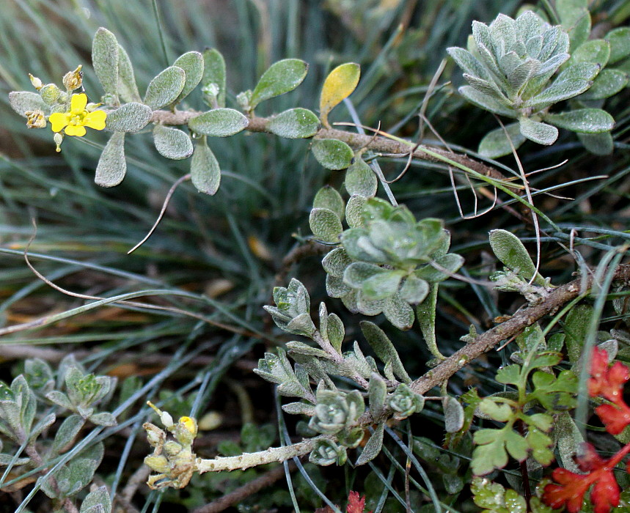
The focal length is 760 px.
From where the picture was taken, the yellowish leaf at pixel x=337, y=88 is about 10 cm away.
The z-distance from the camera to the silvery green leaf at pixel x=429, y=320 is 10 cm.
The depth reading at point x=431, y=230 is 9 cm.
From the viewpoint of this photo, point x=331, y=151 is 10 cm away.
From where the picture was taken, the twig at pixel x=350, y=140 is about 10 cm away.
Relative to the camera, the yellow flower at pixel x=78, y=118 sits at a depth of 9 cm.
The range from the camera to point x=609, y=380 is 9 cm.
